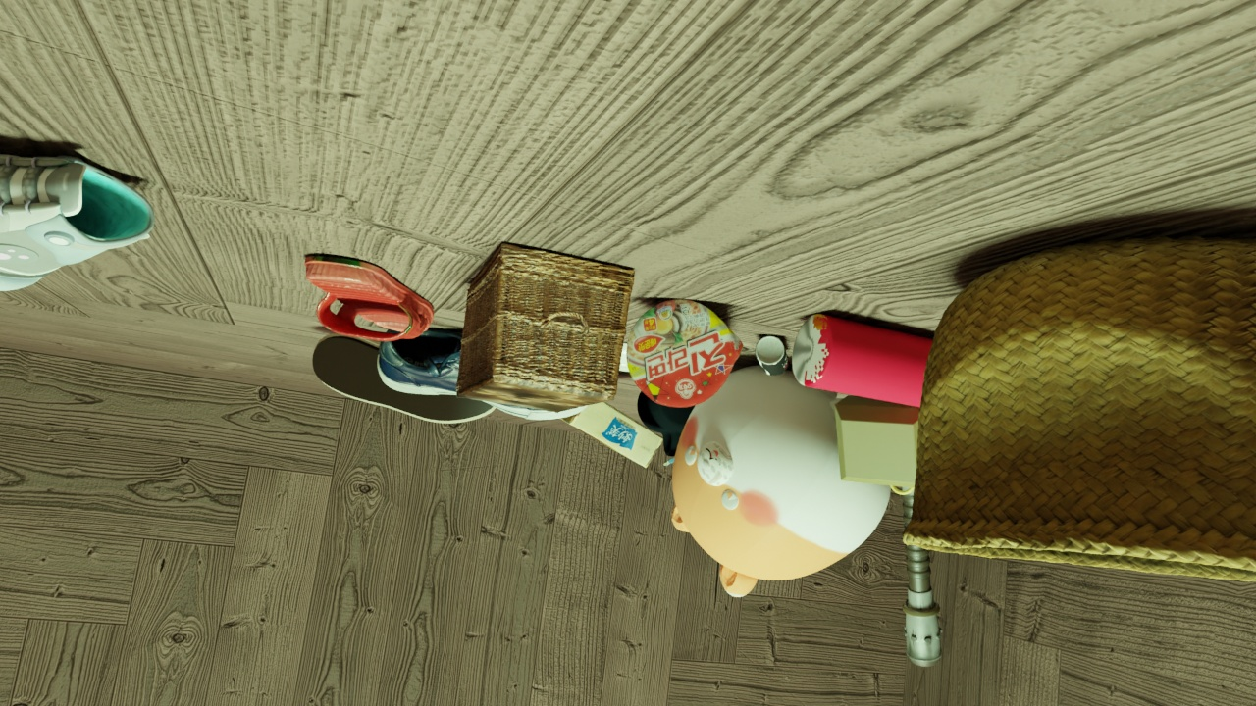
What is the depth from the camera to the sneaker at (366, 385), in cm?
133.7
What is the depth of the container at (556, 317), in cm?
80.1
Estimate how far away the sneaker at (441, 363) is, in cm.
118.6
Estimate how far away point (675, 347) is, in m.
0.833
